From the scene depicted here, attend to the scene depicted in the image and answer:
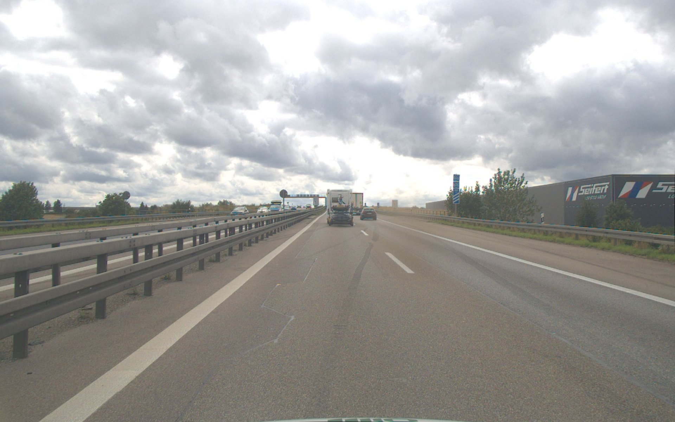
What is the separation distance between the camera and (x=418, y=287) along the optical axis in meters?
10.9

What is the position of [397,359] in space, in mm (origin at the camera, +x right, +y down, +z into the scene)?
(543, 1439, 5647)

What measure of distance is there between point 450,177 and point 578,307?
164ft

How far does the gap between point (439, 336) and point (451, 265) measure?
859 cm

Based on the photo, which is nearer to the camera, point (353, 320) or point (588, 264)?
point (353, 320)

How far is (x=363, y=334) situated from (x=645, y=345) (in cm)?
318

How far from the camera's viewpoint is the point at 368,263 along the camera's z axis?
50.1ft

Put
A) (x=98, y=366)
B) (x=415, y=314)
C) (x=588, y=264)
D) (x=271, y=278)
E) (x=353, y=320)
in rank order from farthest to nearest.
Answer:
(x=588, y=264)
(x=271, y=278)
(x=415, y=314)
(x=353, y=320)
(x=98, y=366)

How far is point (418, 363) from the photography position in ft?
18.0

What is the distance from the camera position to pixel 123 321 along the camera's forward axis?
24.4ft

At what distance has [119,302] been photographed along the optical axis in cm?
895

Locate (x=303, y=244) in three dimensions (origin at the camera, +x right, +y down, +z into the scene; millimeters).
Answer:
(-1560, 1409, 22629)

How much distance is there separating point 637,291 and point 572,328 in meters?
4.41

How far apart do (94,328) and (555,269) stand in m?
11.1

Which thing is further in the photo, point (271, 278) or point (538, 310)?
point (271, 278)

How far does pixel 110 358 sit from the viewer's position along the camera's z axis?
5578 mm

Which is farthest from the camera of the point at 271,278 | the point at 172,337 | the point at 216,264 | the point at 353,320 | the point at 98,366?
the point at 216,264

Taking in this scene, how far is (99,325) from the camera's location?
7.15 metres

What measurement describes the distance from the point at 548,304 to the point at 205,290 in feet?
19.5

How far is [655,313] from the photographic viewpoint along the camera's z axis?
27.4ft

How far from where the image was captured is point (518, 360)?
5.64m

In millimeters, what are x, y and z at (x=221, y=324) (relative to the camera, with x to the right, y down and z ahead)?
(-1565, 1435, 7301)
